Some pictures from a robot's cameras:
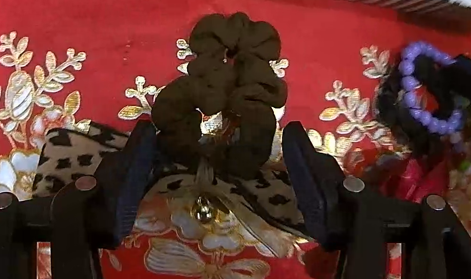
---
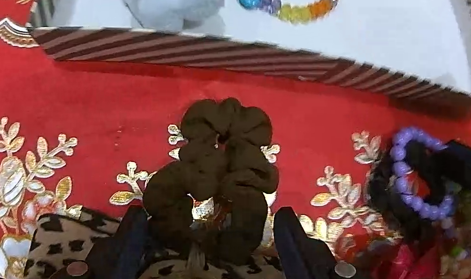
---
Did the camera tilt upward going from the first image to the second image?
yes
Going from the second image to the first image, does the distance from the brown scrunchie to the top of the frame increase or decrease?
decrease
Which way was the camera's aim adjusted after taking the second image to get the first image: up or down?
down
